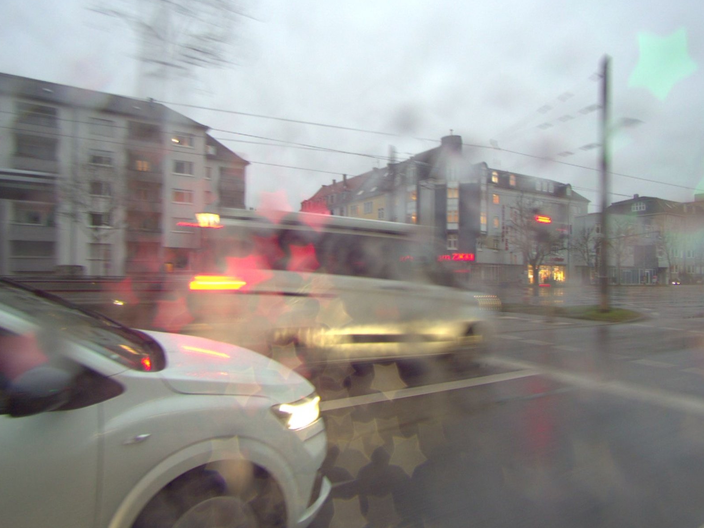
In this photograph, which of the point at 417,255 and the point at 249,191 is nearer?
the point at 249,191

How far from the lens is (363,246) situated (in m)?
5.59

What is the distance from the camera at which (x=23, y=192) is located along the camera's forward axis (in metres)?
7.40

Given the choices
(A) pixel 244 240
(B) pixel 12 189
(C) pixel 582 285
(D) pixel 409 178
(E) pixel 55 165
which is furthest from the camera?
(D) pixel 409 178

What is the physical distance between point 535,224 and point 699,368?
7.30 meters

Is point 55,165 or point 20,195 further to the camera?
point 55,165

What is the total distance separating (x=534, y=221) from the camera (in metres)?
13.7

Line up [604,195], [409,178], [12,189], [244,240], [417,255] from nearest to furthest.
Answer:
1. [244,240]
2. [417,255]
3. [12,189]
4. [604,195]
5. [409,178]

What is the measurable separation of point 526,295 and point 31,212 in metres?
42.4

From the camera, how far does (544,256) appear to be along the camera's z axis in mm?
13598

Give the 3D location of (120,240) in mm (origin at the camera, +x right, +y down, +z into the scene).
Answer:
(-20701, -2061, 38150)

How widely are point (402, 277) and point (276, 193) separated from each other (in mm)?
2083

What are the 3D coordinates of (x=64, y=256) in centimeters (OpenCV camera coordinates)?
(-2429, -60, 3571)

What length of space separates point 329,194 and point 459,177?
5752cm

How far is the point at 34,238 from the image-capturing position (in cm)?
3552

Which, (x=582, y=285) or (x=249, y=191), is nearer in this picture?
(x=249, y=191)

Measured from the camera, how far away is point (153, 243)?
40792 millimetres

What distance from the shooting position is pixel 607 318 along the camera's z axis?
46.5ft

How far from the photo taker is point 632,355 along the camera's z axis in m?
7.84

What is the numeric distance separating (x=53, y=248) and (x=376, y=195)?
47.0 meters

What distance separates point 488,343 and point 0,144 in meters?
41.4

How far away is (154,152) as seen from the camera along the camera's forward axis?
7.71 metres

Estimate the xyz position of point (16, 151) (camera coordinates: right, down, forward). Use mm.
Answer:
(-26849, -8627, 33673)
